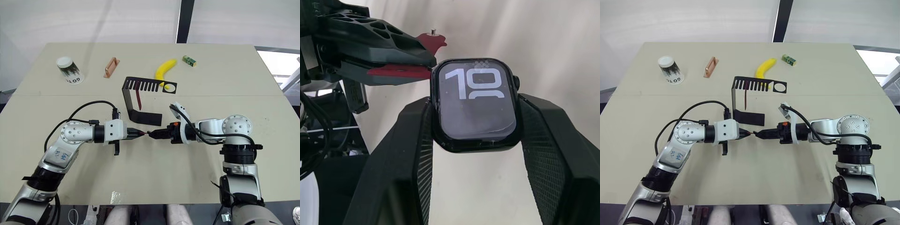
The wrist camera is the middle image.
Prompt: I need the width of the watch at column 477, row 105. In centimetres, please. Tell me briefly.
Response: The estimated width of the watch at column 477, row 105 is 3.3 cm.

